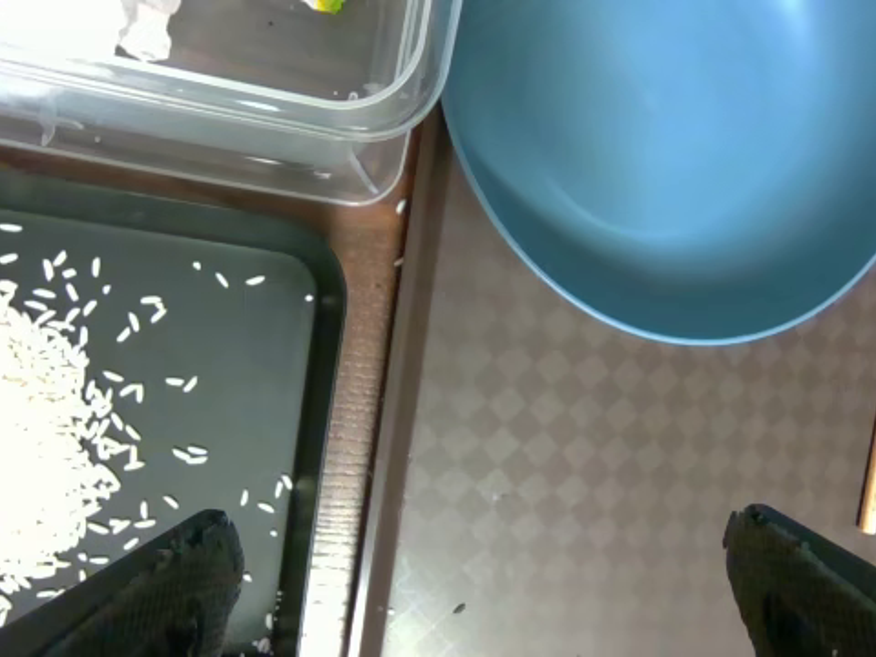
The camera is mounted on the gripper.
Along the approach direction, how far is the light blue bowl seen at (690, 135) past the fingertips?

0.202 metres from the fingertips.

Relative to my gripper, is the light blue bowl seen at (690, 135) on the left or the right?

Pretty sure it's right.

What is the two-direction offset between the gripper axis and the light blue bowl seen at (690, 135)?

Move 0.094 metres right and 0.034 metres up.

